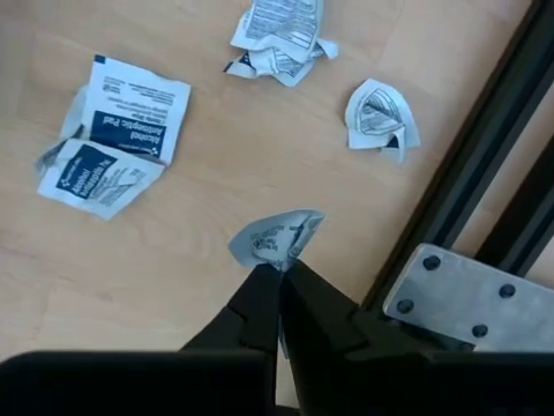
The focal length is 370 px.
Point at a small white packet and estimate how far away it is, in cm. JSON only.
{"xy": [379, 116], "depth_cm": 19.8}
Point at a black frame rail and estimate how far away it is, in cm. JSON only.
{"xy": [551, 30], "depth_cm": 18.7}
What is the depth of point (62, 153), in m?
0.19
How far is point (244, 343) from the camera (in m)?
0.06
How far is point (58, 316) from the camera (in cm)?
24.0
